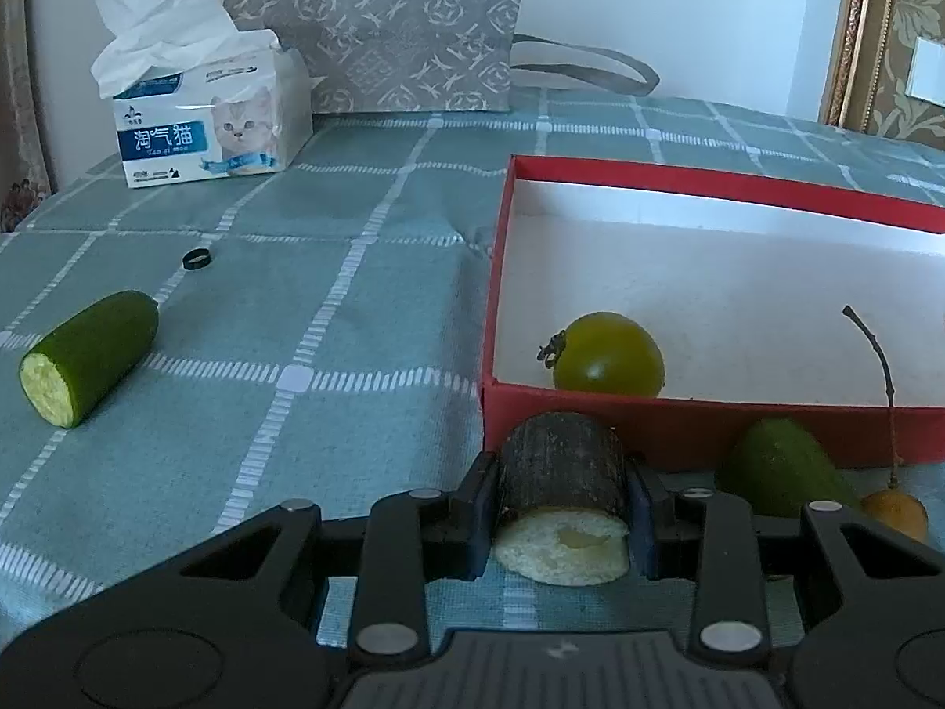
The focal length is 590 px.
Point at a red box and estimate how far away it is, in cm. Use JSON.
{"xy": [853, 436], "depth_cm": 17.1}
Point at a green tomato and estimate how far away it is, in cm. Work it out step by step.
Position in the image: (610, 353)
Edge pixels: (541, 347), (662, 357)
Apparent size = sqrt((662 - 541)^2 + (357 - 347)^2) = 121 px
Actual size: about 3.9 cm
Distance from the camera = focal length * actual size / apparent size = 590 * 3.9 / 121 = 19.0 cm
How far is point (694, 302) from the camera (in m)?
0.260
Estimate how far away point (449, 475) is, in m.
0.172
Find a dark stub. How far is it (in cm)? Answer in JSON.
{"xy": [563, 486], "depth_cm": 12.3}
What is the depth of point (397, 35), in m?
0.427
